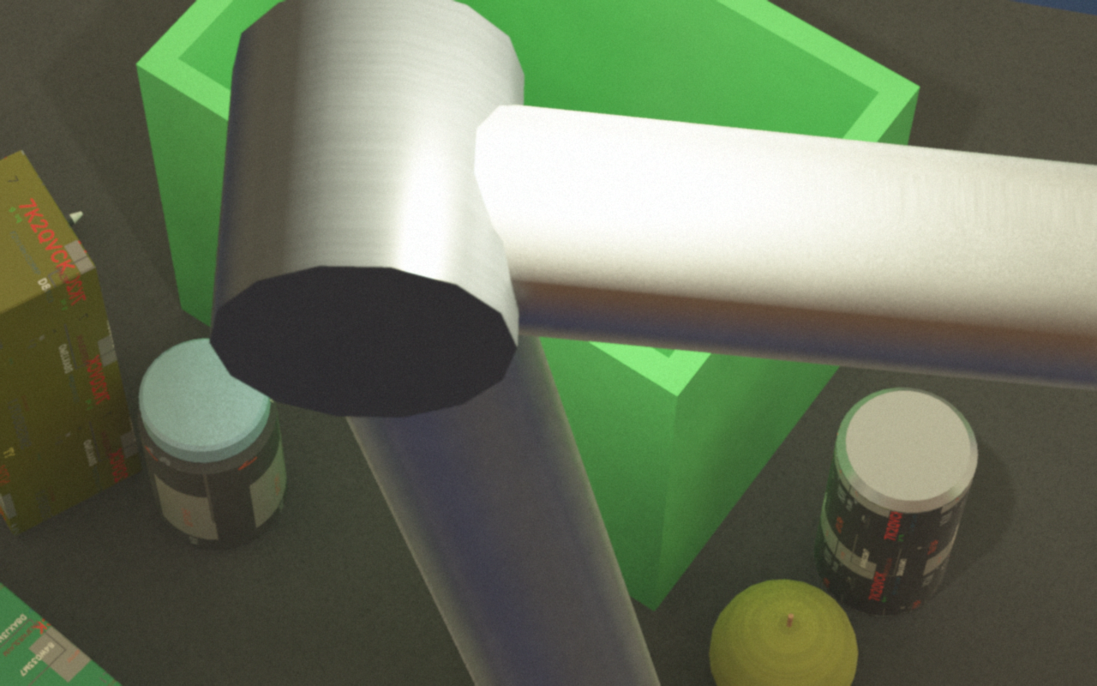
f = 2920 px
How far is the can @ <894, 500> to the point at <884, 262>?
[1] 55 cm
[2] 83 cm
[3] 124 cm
[1] 55 cm
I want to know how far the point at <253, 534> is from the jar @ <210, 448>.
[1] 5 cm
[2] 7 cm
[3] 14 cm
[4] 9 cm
[4] 9 cm
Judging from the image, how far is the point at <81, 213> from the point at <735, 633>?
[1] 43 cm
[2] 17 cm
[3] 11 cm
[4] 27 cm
[1] 43 cm
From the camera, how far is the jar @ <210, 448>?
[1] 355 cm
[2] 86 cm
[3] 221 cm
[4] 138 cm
[4] 138 cm
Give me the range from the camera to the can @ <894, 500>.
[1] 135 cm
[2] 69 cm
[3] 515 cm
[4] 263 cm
[1] 135 cm
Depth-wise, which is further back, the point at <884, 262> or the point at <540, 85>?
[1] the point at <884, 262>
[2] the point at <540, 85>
[2] the point at <540, 85>
